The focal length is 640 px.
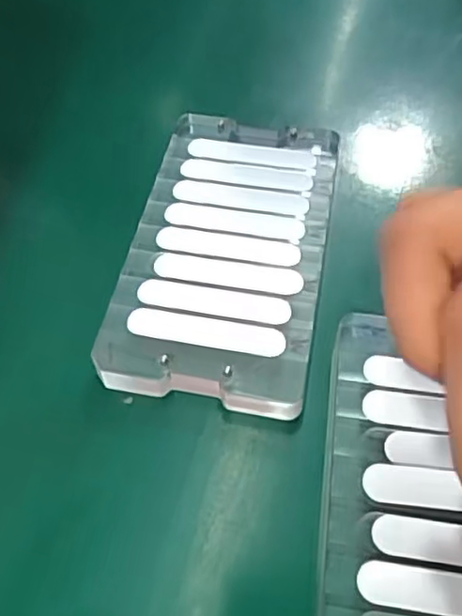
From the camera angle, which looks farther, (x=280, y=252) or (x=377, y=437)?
(x=280, y=252)

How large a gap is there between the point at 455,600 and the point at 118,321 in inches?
4.88

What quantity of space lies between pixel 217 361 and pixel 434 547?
80 millimetres

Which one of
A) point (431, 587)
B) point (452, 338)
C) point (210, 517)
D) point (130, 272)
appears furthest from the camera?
point (130, 272)

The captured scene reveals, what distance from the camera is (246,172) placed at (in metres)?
0.246

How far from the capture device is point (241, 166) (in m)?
0.248

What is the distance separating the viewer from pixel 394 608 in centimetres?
16.3

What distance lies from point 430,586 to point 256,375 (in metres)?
0.073

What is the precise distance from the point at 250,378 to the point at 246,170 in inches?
3.52

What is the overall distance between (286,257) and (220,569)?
102 mm

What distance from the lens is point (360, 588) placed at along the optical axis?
0.166 m

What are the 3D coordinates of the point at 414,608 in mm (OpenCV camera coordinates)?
(45, 74, 163)

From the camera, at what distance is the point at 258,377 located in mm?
199

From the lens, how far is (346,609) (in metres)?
0.164

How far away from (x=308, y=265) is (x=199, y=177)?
0.058 metres

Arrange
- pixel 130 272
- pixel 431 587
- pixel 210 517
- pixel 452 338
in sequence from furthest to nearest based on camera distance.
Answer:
pixel 130 272 → pixel 210 517 → pixel 431 587 → pixel 452 338

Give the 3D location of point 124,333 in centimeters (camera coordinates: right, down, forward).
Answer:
(-3.5, 0.8, 20.8)

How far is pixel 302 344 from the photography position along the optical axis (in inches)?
8.08

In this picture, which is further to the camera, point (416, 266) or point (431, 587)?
point (431, 587)

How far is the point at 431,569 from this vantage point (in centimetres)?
16.8

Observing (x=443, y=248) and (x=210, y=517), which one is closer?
(x=443, y=248)

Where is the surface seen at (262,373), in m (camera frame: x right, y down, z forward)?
(0.010, 0.020, 0.200)

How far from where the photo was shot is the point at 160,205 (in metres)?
0.238
